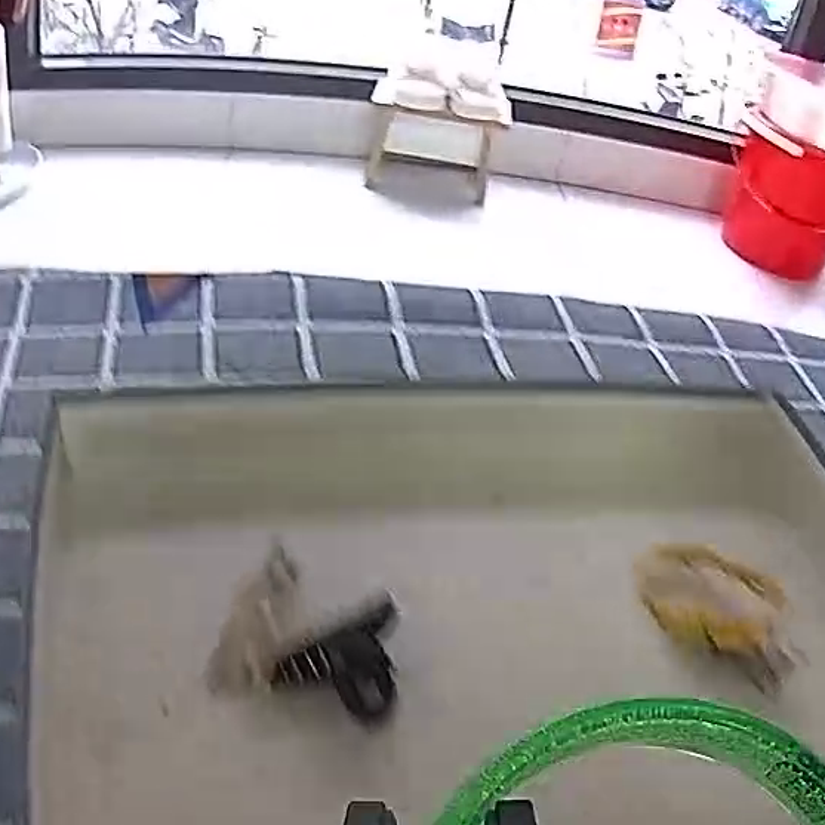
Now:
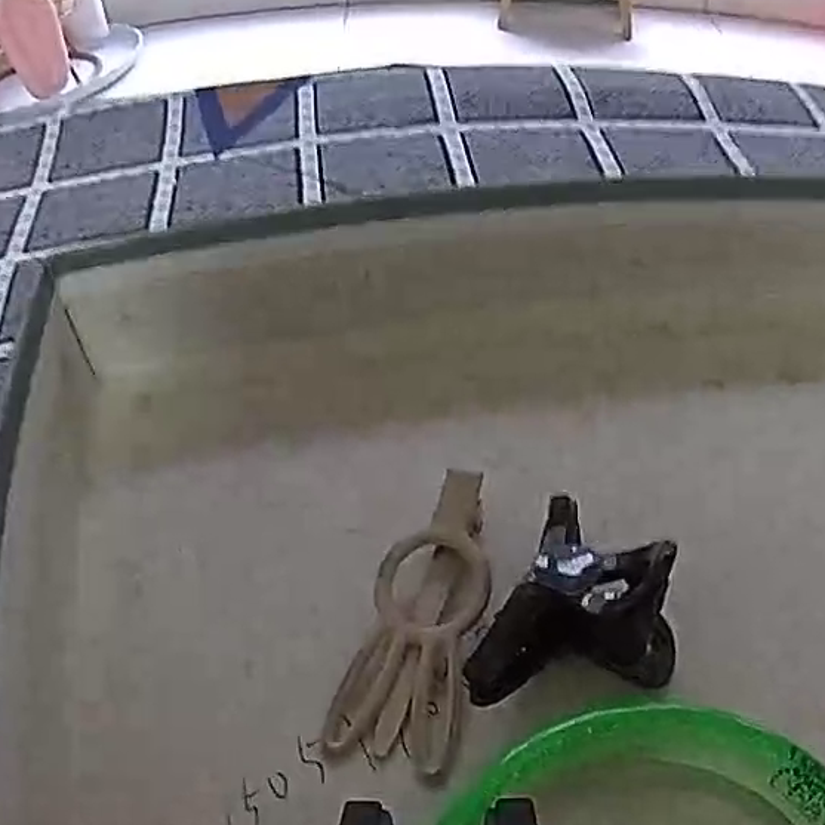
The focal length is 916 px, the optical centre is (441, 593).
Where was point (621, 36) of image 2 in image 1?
[474, 201]
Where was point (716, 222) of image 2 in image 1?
[461, 410]
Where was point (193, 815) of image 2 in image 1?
[133, 721]
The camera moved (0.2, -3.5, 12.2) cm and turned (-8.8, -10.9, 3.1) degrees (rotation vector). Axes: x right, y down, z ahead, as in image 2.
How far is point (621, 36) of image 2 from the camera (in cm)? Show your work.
In image 1: (474, 201)
Lens distortion: too large to triangulate
Depth by eye ≈ 146.0 cm
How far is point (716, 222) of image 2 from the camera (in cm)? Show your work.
In image 1: (461, 410)
Lens distortion: too large to triangulate
Depth by eye ≈ 18.4 cm
